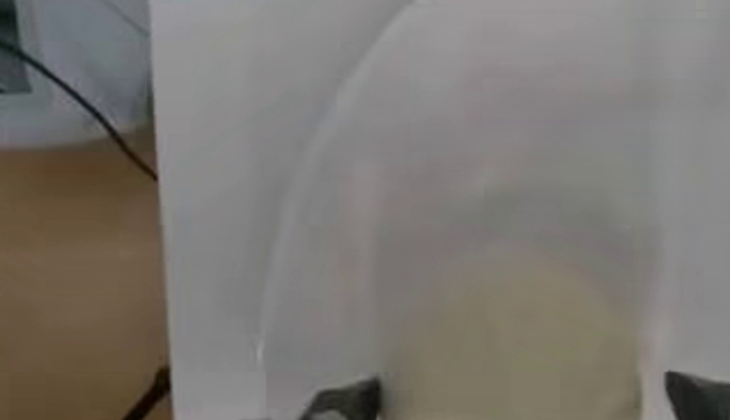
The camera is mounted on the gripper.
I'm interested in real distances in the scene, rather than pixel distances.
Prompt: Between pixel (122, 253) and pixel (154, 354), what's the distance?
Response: about 138mm

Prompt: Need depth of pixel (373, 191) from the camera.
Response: about 222mm

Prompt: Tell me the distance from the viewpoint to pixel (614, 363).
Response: about 232mm

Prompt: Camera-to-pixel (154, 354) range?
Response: about 1046mm

